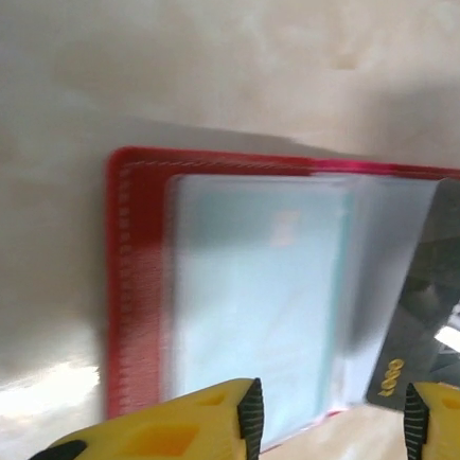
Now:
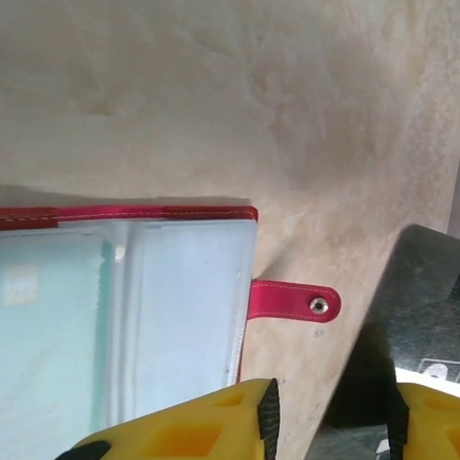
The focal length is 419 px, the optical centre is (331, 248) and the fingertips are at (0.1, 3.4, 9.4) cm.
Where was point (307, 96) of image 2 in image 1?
out of view
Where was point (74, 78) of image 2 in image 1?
[329, 32]
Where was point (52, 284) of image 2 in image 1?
[306, 230]
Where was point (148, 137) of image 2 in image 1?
[383, 92]
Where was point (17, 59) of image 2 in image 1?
[289, 16]
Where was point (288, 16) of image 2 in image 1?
out of view
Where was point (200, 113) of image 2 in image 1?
[429, 68]
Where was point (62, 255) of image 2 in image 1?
[314, 203]
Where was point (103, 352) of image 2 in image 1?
[336, 300]
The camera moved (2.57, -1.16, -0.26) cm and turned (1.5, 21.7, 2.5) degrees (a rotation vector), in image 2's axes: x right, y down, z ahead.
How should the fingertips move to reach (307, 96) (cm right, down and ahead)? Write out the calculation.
In image 1: out of view, so can't triangulate
Depth by eye ≈ 23.9 cm
Right of the camera = (x - centre x) × depth / focal length = (307 - 331) × 23.9 / 419 = -1.4 cm
Down from the camera = (y - centre y) × depth / focal length = (96 - 248) × 23.9 / 419 = -8.7 cm
Offset = (right, down, depth) - fingertips = (-1.4, -8.7, 23.9) - (0.1, 3.4, 9.4) = (-1.5, -12.1, 14.5) cm
If I closed now, would that point be between the fingertips? no
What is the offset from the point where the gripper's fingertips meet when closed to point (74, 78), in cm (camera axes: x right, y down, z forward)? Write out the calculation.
In image 1: (329, 32)
Lens distortion: small
Corrected for the turn = (329, 32) rotated by (-1.5, -21.7, -2.5) degrees = (153, 33)
Parallax in x = 153 - 74 = 79 px
Pixels from centre = 153 - 331 = -178 px
Depth = (focal length × move right - pixels from centre × move ahead) / parallax = (419 × 2.57 - (-178) × (-0.26)) / 79 = (1076.83 - 46.28) / 79 = 1030.55 / 79 = 13.0 cm
Right of the camera = (x - centre x) × depth / focal length = (74 - 331) × 13.0 / 419 = -8.0 cm
Down from the camera = (y - centre y) × depth / focal length = (78 - 248) × 13.0 / 419 = -5.3 cm
Offset = (right, down, depth) - fingertips = (-8.0, -5.3, 13.0) - (0.1, 3.4, 9.4) = (-8.1, -8.7, 3.6) cm
If I closed now, would that point be between the fingertips? no
